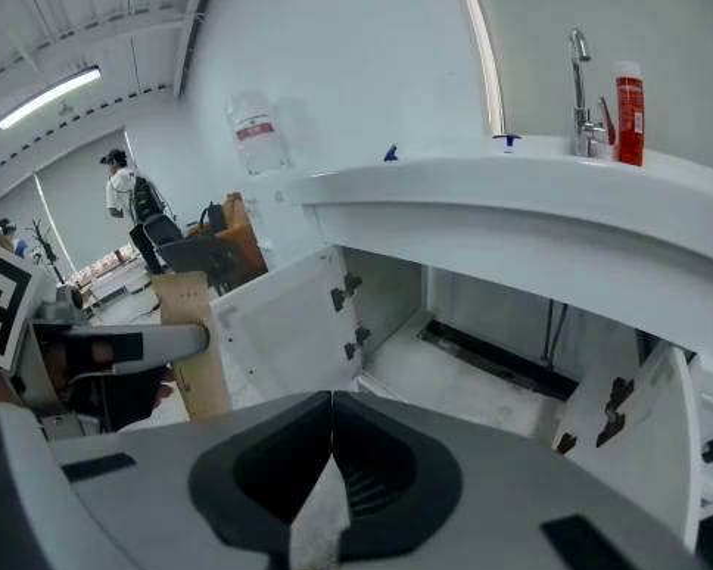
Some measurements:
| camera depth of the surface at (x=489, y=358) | 0.855 m. |
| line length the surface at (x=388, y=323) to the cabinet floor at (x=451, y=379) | 0.268 m. |
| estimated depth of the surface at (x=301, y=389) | 0.533 m. |
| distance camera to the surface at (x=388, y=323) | 0.755 m. |
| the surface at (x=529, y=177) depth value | 0.154 m. |
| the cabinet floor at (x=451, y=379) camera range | 0.609 m. |
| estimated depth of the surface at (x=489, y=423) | 0.477 m. |
